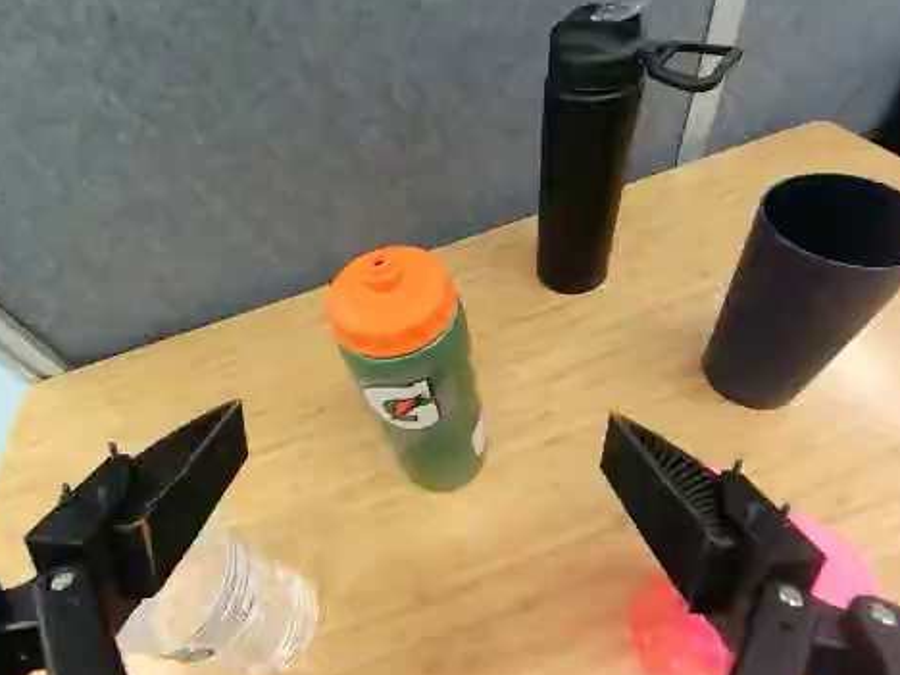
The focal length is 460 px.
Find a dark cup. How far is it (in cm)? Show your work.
Pixel: (810, 299)
Endpoints: (750, 233), (857, 335)
Size in the image = √((857 − 750)² + (335 − 233)²) = 148 px
Actual size ≈ 9.3 cm
Distance from the camera = focal length × actual size ÷ size in the image = 460 × 9.3 ÷ 148 = 28.9 cm
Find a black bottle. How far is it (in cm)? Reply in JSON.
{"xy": [583, 154], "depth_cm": 36.0}
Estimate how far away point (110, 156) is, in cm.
41.0
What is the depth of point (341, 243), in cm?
54.8
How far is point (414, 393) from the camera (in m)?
0.251
